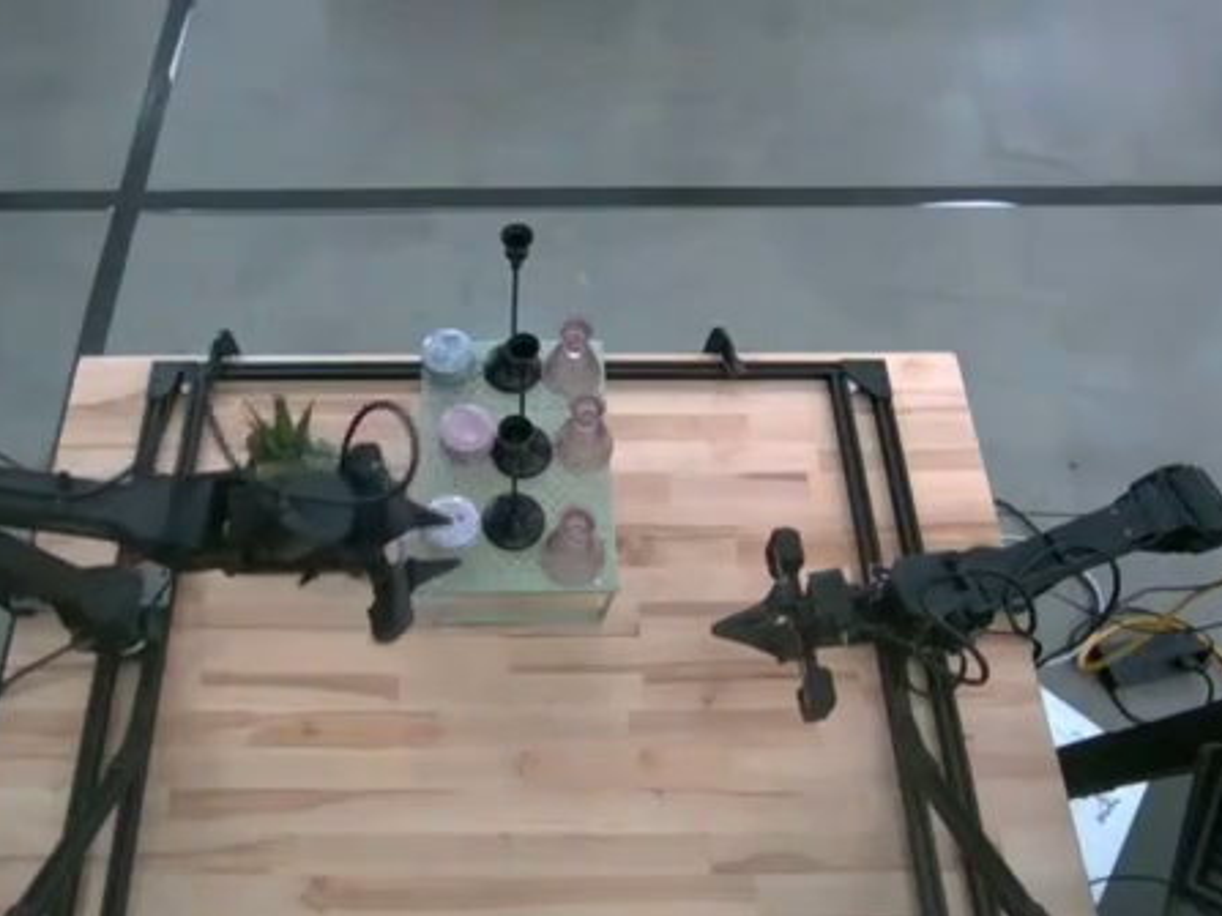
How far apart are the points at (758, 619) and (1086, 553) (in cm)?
31.1
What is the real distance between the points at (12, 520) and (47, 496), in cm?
3.4
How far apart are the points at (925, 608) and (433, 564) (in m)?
0.440
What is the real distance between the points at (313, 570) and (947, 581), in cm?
56.3
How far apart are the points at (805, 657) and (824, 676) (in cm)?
3.9
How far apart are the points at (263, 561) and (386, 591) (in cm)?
10.6
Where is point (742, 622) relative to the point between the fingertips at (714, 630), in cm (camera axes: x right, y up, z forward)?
2.6, 0.9, -0.6
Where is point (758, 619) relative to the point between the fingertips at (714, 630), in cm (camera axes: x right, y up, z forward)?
4.4, 1.1, -0.2
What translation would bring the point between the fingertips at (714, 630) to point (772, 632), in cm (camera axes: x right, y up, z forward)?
5.1, 0.1, -2.4
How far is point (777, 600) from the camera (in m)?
0.861
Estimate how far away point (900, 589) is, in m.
0.786
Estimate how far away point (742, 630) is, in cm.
86.6
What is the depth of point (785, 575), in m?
0.895
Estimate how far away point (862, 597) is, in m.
0.851
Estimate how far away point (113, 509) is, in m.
0.688
